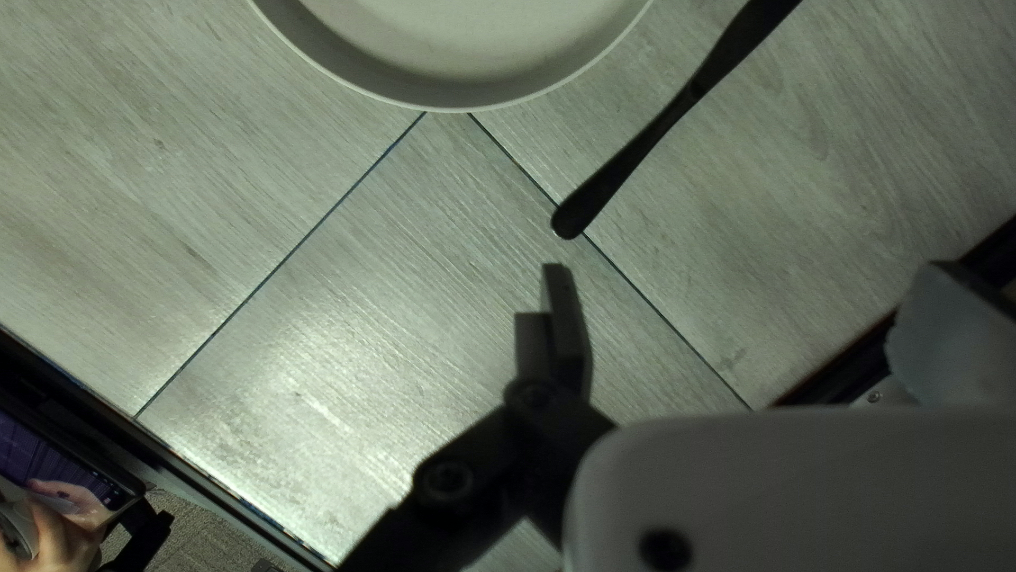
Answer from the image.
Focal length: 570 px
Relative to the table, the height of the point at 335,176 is 0.0 inches.
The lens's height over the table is 13.7 inches.
